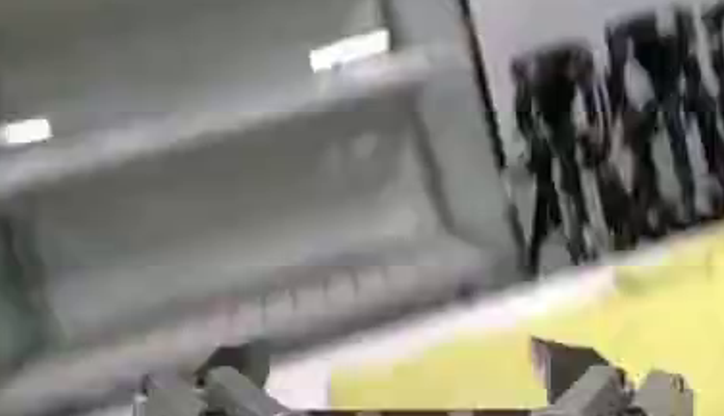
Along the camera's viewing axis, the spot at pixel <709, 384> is 33.1 centimeters out.
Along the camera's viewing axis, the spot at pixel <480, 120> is 102.4 centimeters out.
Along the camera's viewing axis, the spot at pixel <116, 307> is 107.4 centimeters out.
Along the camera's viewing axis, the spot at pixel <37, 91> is 126.2 centimeters out.
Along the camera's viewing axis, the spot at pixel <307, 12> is 130.1 centimeters out.
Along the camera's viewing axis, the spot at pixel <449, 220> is 116.0 centimeters out.
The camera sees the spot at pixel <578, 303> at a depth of 47.4 centimeters.
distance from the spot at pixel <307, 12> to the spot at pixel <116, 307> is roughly 68.3 centimeters
